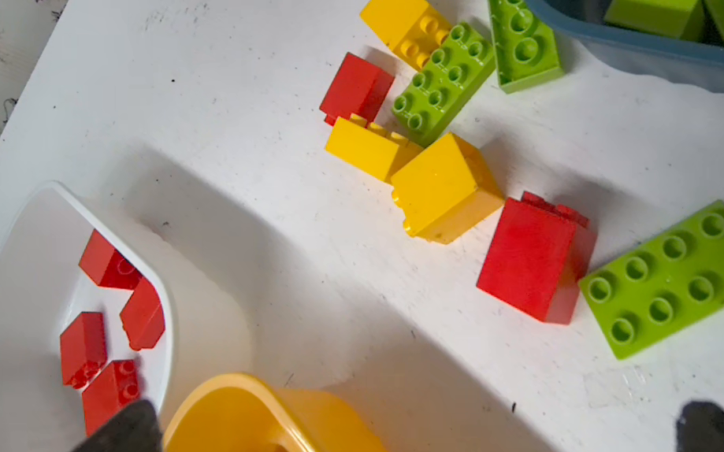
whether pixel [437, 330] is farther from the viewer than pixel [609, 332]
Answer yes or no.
Yes
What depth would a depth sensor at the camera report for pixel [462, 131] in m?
0.277 m
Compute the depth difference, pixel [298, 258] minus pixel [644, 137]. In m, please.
0.118 m
